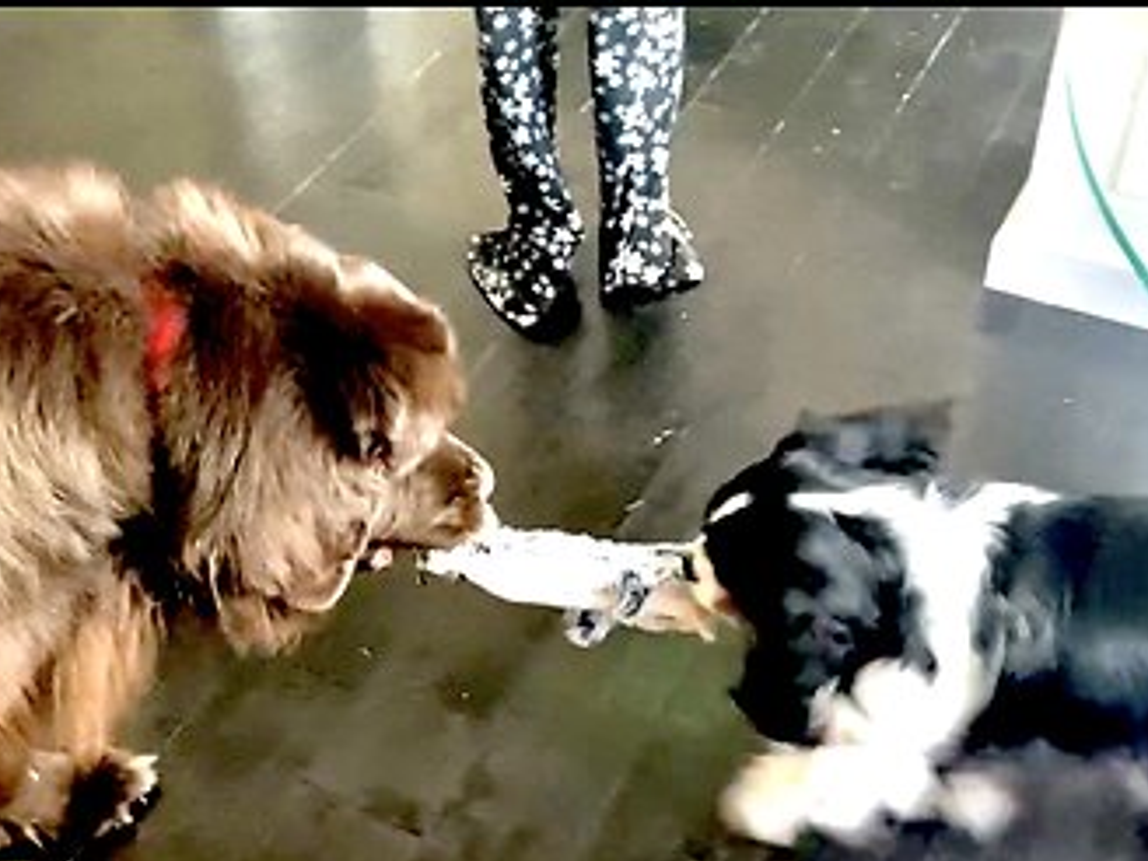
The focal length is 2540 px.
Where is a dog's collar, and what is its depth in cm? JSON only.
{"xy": [162, 330], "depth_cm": 199.3}
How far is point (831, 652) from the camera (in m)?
2.207
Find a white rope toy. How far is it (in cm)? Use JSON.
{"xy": [582, 579], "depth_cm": 249.6}
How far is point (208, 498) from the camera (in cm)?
203.3
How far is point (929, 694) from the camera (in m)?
2.250
